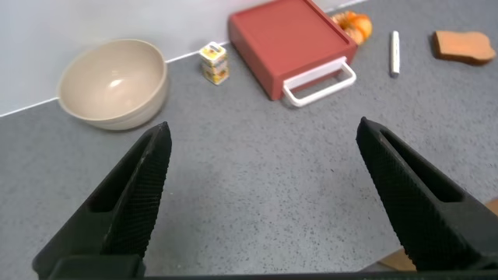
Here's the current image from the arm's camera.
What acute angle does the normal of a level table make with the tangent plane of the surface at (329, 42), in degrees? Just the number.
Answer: 88
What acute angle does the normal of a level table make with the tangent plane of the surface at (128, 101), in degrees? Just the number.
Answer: 84
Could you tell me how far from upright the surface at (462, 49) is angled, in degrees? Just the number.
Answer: 88
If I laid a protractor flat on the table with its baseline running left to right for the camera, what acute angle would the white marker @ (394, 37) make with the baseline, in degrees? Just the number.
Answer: 75
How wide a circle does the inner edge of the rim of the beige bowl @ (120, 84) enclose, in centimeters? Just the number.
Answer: 18.8
